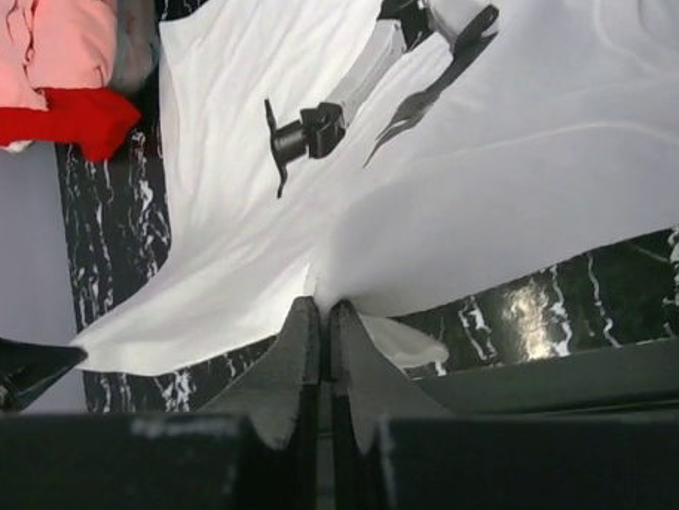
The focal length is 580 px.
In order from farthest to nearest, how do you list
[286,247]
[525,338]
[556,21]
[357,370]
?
[286,247], [525,338], [556,21], [357,370]

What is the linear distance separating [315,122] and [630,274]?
320 millimetres

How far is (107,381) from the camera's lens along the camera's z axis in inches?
33.17

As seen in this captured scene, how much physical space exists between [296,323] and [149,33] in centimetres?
71.1

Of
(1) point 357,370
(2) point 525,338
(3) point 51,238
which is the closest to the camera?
(1) point 357,370

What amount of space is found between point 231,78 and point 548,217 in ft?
1.36

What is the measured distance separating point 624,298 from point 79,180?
78.6 cm

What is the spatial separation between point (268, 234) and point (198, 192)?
15.1 cm

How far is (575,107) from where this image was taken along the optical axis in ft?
1.26

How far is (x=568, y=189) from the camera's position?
386 mm

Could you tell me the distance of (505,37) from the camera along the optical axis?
1.398 feet

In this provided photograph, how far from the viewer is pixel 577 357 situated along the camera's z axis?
0.42 m

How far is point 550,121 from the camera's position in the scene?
0.39 metres

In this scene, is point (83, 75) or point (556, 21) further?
point (83, 75)

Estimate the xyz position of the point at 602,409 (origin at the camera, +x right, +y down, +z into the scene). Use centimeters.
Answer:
(18.6, 10.9, 41.4)

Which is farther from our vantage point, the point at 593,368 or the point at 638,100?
the point at 593,368

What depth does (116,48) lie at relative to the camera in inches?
26.30

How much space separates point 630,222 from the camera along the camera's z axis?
38.0 centimetres

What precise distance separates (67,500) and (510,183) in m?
0.39

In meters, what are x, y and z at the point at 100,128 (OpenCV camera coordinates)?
(-0.301, -0.159, 0.722)

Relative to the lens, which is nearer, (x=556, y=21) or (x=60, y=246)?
(x=556, y=21)

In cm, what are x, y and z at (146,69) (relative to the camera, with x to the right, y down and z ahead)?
(-24.7, -23.8, 73.3)

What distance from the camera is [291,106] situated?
1.960 ft
